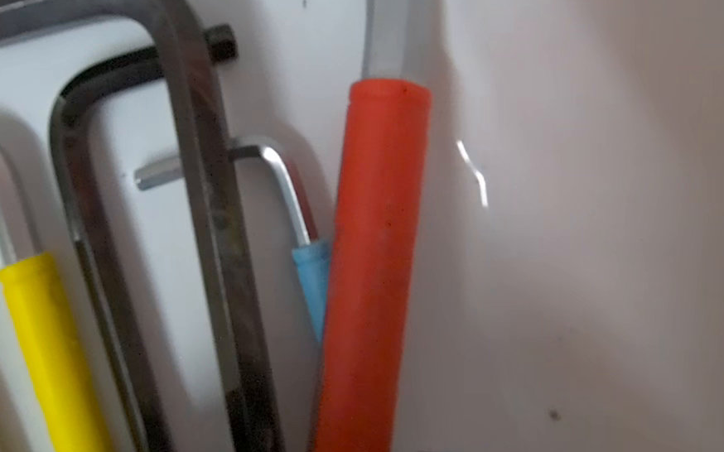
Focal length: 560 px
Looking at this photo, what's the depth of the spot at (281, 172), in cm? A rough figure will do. about 10 centimeters
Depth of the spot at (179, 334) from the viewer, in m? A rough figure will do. about 0.10 meters
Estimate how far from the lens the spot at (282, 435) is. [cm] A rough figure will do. about 10 centimeters
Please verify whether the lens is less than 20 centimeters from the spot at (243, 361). yes
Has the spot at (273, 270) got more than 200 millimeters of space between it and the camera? no
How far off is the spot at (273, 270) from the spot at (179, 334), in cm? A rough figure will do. about 2 centimeters
